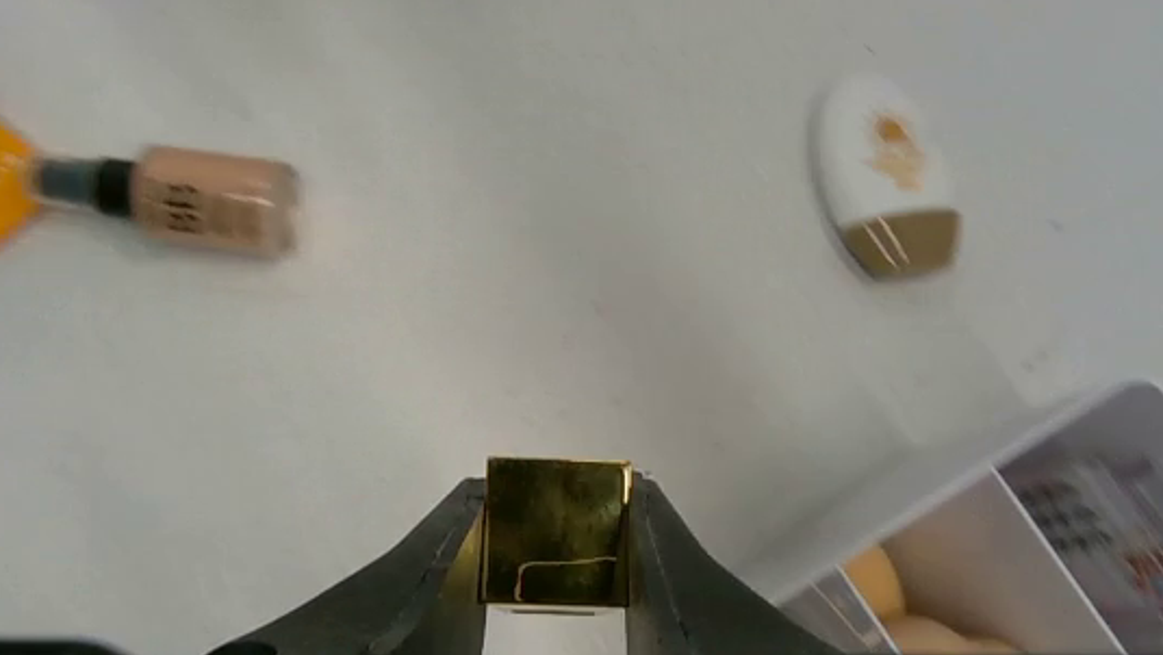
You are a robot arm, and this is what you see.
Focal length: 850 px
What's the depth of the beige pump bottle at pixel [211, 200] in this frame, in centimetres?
31.3 centimeters
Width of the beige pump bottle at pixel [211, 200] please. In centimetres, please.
3.3 centimeters
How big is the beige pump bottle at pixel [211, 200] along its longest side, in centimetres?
9.8 centimeters
